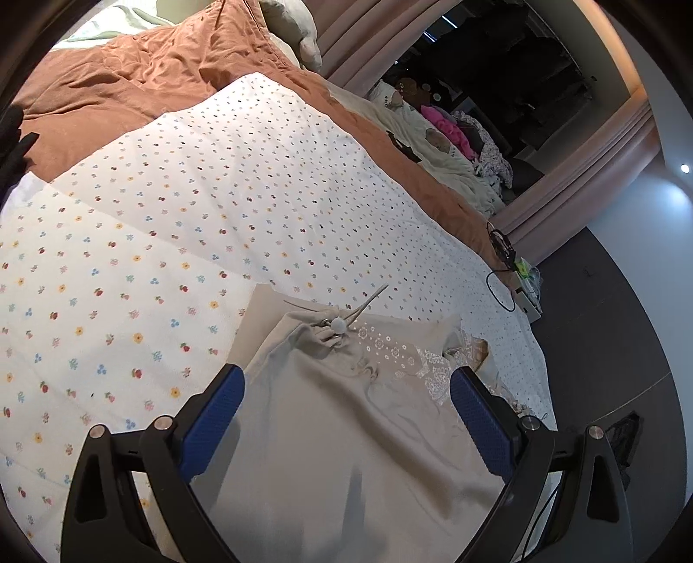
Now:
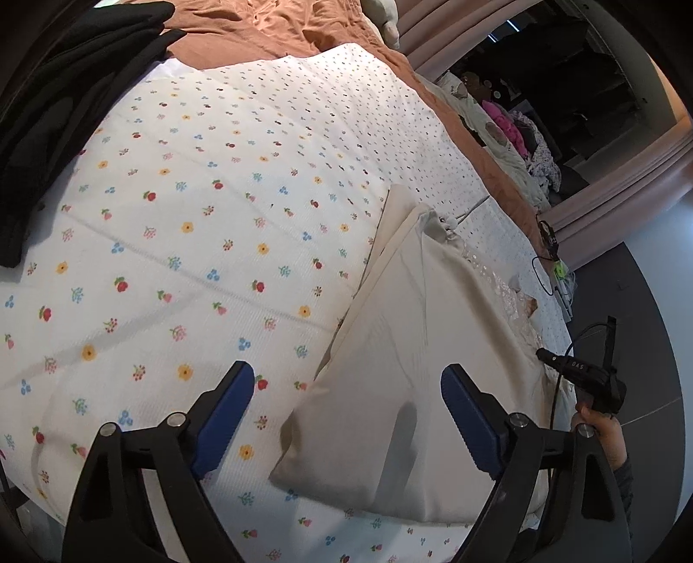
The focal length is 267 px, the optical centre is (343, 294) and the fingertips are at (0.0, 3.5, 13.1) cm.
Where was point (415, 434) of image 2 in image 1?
out of view
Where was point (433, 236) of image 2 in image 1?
[310, 351]
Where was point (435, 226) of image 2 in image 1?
[310, 342]
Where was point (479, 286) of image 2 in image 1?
[370, 412]
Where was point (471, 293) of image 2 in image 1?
[361, 419]
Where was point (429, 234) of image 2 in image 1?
[304, 349]
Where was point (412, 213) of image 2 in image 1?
[274, 332]
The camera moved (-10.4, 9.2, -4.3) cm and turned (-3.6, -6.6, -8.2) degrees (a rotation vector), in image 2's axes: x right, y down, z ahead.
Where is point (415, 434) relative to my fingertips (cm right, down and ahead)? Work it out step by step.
In image 1: out of view, so can't triangulate
Depth by eye ~ 13.6 cm
Right of the camera ~ 4.2 cm
Down from the camera ~ 8.2 cm
From the fingertips = (right, down, depth) - fingertips = (4.2, 8.2, 13.6) - (0.0, 3.5, 13.1) = (4.2, 4.7, 0.5) cm
Between the fingers? no
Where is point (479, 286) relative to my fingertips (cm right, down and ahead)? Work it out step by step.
In image 1: (370, 412)
Lens distortion: small
Corrected for the turn = (370, 412) rotated by (3.6, 6.6, 8.2) degrees = (384, 399)
Disparity in y = 399 - 286 = 113 px
Pixels from centre = 399 - 294 = 105 px
Depth = (focal length * move down - pixels from centre * move ahead) / disparity = (267 * 9.2 - 105 * (-4.3)) / 113 = (2456.4 - (-451.5)) / 113 = 2907.9 / 113 = 25.7 cm
Right of the camera ~ 14.3 cm
Down from the camera ~ -0.8 cm
From the fingertips = (right, down, depth) - fingertips = (14.3, -0.8, 25.7) - (0.0, 3.5, 13.1) = (14.3, -4.3, 12.6) cm
Between the fingers? no
